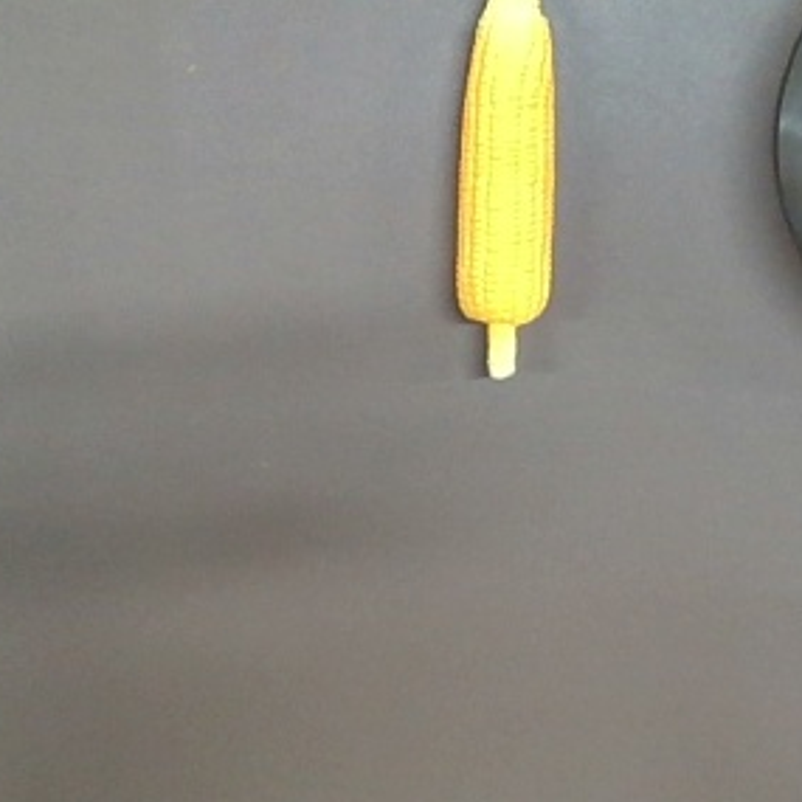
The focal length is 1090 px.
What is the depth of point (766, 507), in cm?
61.3
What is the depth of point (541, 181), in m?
0.54
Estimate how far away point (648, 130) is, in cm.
56.3
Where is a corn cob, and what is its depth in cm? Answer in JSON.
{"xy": [510, 125], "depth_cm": 53.0}
